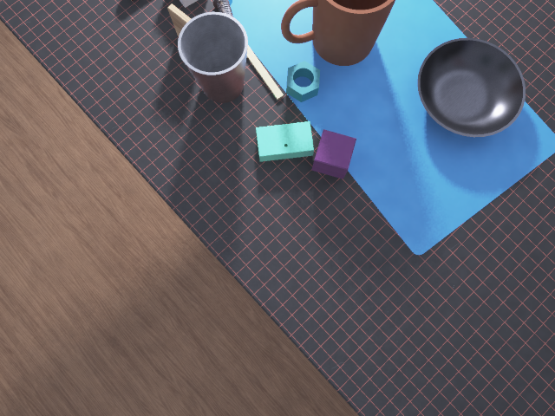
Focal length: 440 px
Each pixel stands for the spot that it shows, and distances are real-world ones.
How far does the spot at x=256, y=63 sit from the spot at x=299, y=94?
72 millimetres
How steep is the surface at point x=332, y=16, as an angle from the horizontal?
88 degrees
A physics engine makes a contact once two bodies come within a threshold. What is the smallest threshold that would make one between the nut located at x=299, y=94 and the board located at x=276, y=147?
33 millimetres
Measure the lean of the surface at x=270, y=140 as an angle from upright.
90 degrees
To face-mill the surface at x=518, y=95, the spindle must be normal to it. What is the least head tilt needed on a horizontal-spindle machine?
34 degrees
